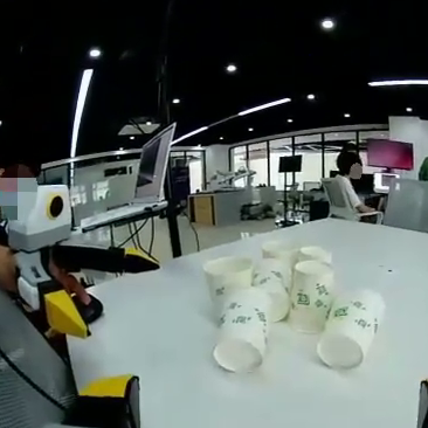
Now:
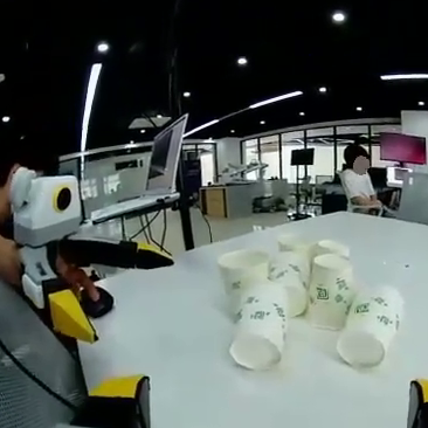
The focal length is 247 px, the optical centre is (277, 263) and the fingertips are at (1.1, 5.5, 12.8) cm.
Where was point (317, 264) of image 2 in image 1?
[298, 271]
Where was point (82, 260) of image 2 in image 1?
[73, 265]
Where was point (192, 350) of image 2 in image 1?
[178, 354]
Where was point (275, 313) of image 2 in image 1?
[256, 318]
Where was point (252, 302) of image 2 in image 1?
[234, 307]
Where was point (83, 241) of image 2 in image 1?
[74, 247]
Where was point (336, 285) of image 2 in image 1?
[316, 291]
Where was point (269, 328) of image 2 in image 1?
[250, 332]
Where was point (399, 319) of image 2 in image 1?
[378, 323]
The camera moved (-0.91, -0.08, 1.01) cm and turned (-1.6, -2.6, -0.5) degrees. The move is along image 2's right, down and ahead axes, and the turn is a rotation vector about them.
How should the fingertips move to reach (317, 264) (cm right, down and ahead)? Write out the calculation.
In image 1: (298, 271)
Lens distortion: small
Without the rotation = (298, 271) rotated by (1.6, 2.6, 0.5) degrees = (309, 264)
Disparity in x = 309 − 317 = -8 px, too small to triangulate
Estimated depth ≈ 30.6 cm
Right of the camera = (x − centre x) × depth ÷ focal length = (317 − 277) × 30.6 ÷ 247 = 5.0 cm
Down from the camera = (y − centre y) × depth ÷ focal length = (264 − 263) × 30.6 ÷ 247 = 0.1 cm
From the fingertips = (right, down, depth) − fingertips = (5.0, 0.1, 30.6) − (1.1, 5.5, 12.8) = (3.9, -5.4, 17.8) cm
Would closing now pinch that exact spot? no
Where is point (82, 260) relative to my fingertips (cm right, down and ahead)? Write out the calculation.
In image 1: (73, 265)
Lens distortion: too large to triangulate
Estimated depth ≈ 21.4 cm
Right of the camera ≈ -21.9 cm
Down from the camera ≈ -0.4 cm
From the fingertips = (right, down, depth) − fingertips = (-21.9, -0.4, 21.4) − (1.1, 5.5, 12.8) = (-23.0, -5.9, 8.6) cm
Would closing now pinch that exact spot? no
